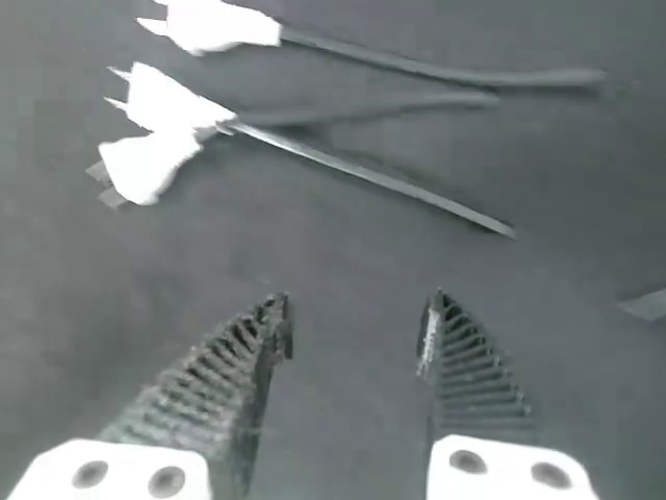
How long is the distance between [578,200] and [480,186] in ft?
0.132

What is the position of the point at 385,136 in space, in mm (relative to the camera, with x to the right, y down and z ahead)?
(25, -46, 203)

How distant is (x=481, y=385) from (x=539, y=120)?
14.4 centimetres

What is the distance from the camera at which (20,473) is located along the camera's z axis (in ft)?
0.775

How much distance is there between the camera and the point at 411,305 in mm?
209

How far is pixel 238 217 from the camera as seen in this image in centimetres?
21.3

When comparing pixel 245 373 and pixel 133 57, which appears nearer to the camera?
pixel 245 373

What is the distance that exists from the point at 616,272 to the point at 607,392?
0.052 m

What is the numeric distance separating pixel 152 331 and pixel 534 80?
201mm

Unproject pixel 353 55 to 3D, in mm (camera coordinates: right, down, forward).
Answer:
(11, -80, 201)

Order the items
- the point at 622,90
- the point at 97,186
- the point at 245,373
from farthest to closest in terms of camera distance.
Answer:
the point at 97,186 → the point at 622,90 → the point at 245,373

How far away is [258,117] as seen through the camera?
0.681 feet

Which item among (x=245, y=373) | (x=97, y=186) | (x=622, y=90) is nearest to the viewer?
(x=245, y=373)

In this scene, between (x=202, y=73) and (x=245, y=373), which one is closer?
(x=245, y=373)

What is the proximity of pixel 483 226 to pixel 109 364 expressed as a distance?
0.603ft

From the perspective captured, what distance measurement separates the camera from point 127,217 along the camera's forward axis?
0.218 m

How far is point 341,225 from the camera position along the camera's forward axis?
209 millimetres

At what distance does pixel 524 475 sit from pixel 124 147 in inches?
7.94

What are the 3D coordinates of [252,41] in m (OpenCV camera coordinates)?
(-0.032, -0.087, 0.205)

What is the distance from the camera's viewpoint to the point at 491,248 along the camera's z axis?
8.01 inches

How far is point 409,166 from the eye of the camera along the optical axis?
204 millimetres

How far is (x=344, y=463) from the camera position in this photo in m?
0.219
